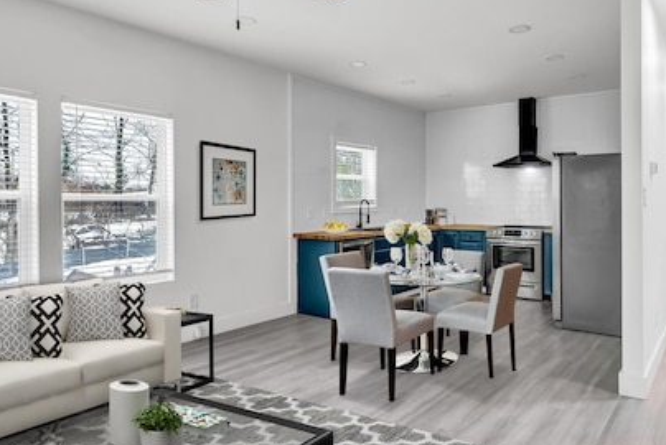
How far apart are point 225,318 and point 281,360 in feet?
3.70

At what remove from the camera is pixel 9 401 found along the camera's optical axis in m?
2.98

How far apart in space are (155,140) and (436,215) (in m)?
4.55

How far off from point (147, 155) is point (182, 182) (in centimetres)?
37

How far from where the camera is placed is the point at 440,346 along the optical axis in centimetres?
418

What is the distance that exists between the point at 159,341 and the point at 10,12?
2446mm

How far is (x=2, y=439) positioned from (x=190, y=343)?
214cm

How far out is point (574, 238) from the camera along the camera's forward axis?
16.9ft

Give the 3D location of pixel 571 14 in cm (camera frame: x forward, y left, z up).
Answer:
(399, -186, 163)

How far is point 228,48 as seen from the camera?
5.14 meters

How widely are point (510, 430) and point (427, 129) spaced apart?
20.6ft

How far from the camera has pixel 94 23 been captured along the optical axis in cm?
433

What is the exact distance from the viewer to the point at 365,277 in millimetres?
3456

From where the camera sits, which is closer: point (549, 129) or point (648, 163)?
point (648, 163)

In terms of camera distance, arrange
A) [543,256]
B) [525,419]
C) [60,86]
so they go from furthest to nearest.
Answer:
[543,256]
[60,86]
[525,419]

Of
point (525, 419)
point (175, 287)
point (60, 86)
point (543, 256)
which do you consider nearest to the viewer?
point (525, 419)

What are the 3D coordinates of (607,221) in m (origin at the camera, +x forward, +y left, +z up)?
(4.92, -2.62, 0.01)

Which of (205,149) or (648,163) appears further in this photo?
(205,149)

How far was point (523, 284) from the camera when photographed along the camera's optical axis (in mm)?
6736

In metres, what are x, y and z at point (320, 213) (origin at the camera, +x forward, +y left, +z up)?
(6.58, 0.13, 0.12)

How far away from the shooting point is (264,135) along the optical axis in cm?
578

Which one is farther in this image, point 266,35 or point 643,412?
point 266,35

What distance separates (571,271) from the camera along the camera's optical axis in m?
5.19
